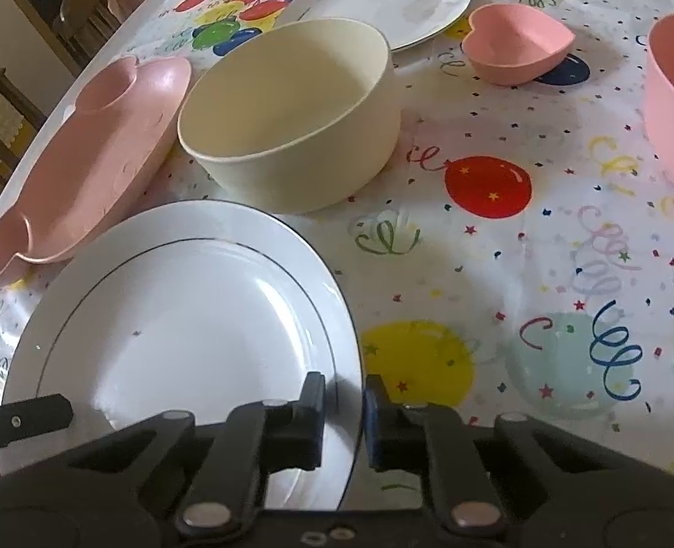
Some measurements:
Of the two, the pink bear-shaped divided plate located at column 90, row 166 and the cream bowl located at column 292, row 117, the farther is the pink bear-shaped divided plate.
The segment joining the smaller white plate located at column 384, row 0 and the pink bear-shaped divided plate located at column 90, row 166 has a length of 276 millimetres.
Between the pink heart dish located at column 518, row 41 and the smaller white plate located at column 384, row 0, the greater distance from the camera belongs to the smaller white plate.
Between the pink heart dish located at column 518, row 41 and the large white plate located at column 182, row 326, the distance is 259 millimetres.
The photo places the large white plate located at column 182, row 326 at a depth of 197 millimetres.
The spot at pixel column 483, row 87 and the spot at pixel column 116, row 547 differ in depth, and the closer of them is the spot at pixel column 116, row 547.
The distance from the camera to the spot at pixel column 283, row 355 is 174 millimetres.
